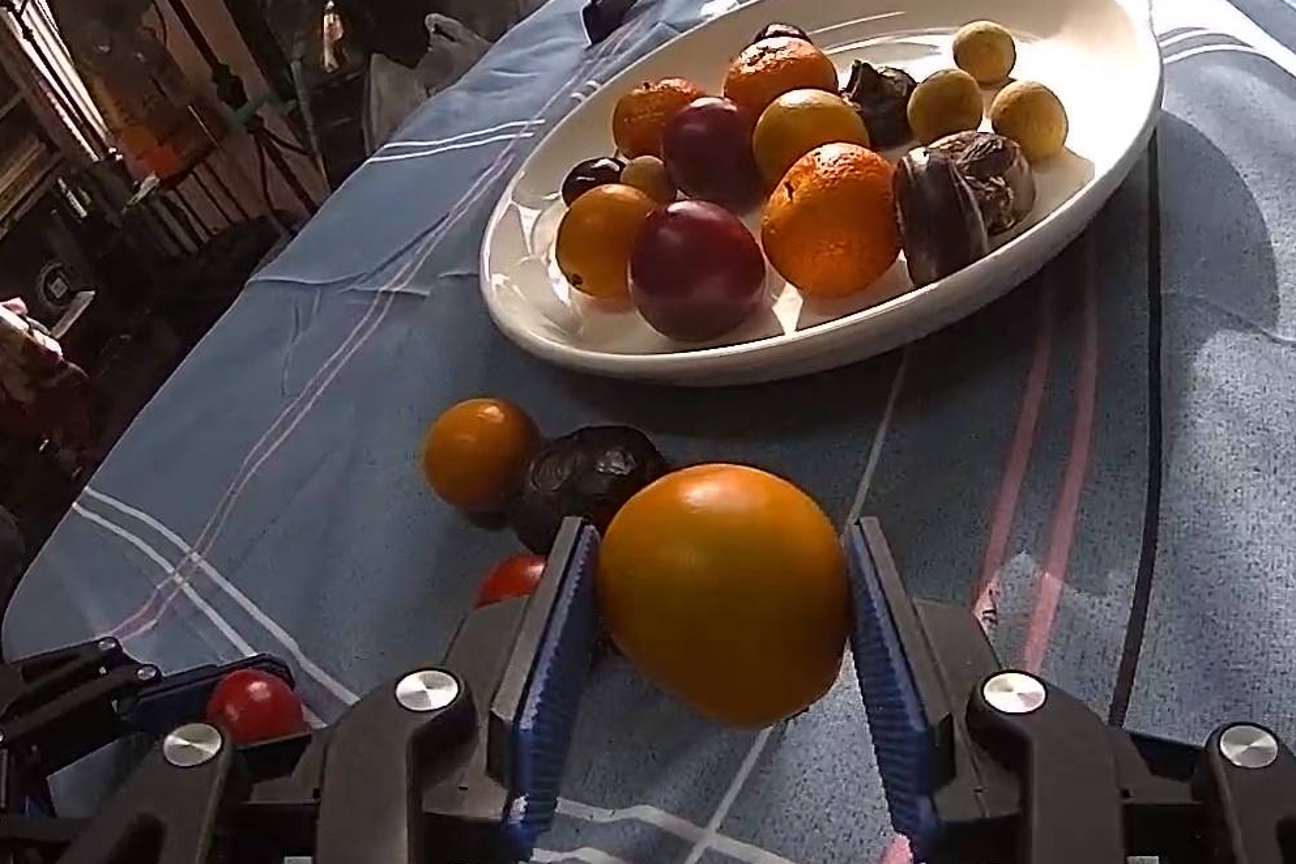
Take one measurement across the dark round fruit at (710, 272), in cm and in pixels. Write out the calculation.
Real size: about 4.0 cm
Endpoints: (630, 272), (764, 272)
Apparent size = 764 - 630 = 134 px
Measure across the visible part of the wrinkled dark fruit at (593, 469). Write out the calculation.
Real size: about 4.2 cm
Endpoints: (519, 536), (637, 430)
Apparent size = sqrt((637 - 519)^2 + (536 - 430)^2) = 159 px
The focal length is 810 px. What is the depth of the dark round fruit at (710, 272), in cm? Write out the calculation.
Distance from the camera = focal length * real size / apparent size = 810 * 4.0 / 134 = 24.2 cm
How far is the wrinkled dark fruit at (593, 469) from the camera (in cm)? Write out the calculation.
Distance from the camera = focal length * real size / apparent size = 810 * 4.2 / 159 = 21.4 cm
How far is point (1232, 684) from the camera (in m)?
0.116
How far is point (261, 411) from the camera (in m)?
0.357
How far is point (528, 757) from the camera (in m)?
0.072
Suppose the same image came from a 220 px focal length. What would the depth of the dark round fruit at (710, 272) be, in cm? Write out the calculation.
Distance from the camera = focal length * real size / apparent size = 220 * 4.0 / 134 = 6.6 cm
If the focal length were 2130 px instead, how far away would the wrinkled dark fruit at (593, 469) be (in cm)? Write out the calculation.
Distance from the camera = focal length * real size / apparent size = 2130 * 4.2 / 159 = 56.3 cm
